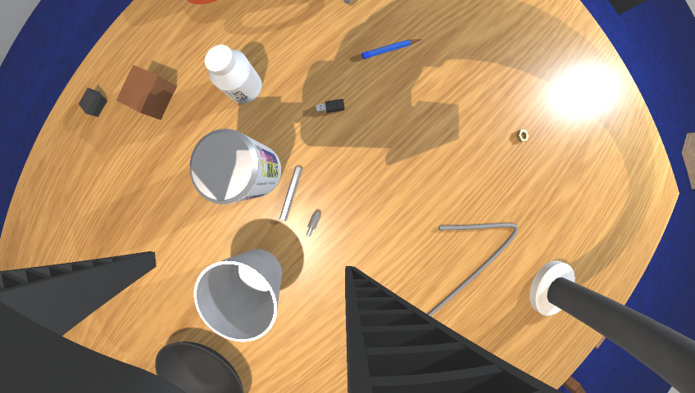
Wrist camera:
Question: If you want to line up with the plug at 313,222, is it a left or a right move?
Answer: Right.

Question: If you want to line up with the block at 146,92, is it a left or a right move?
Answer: Left.

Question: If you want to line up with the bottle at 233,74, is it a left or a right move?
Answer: Left.

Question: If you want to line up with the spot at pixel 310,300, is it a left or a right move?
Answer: Right.

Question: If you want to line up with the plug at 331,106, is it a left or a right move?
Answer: Right.

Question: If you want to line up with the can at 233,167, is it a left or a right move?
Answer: Left.

